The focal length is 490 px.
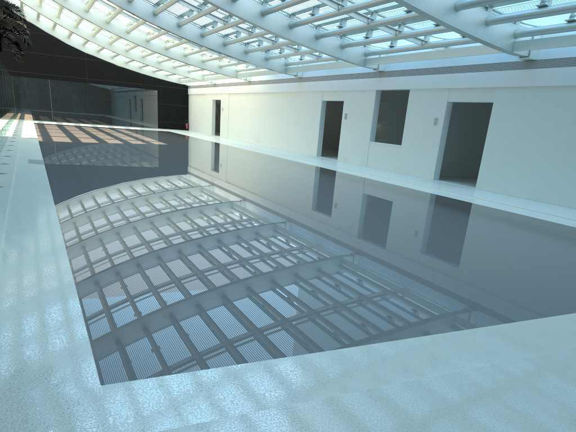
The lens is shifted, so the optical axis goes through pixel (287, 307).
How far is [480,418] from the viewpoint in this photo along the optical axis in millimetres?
2617

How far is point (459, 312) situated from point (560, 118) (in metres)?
9.73

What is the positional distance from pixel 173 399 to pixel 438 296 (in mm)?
2942

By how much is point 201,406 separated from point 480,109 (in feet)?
56.0

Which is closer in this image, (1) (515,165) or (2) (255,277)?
(2) (255,277)

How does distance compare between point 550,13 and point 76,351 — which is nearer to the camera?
point 76,351

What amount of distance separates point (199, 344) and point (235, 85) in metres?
28.9

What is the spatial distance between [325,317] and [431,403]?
1374mm

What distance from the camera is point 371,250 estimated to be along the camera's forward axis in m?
6.18

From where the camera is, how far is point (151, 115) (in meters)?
35.8

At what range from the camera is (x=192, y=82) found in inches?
1429

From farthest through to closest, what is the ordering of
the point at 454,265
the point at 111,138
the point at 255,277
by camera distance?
the point at 111,138 > the point at 454,265 > the point at 255,277

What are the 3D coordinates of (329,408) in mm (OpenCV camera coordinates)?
(218, 536, 2590)

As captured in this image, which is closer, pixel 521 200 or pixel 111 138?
pixel 521 200

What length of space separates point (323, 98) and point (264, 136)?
622 cm

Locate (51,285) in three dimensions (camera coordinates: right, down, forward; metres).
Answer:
(-1.97, -0.18, 4.09)

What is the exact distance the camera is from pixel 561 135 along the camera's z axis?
37.6 ft

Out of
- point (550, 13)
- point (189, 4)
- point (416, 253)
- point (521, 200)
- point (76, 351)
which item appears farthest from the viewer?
point (189, 4)

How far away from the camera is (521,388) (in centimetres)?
297

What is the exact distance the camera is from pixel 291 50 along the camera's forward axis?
18.4 metres

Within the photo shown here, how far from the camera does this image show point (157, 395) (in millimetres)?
2645

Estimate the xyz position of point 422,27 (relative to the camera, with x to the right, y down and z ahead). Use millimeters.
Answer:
(3637, -7590, 13294)

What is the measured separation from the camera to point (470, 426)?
99.8 inches
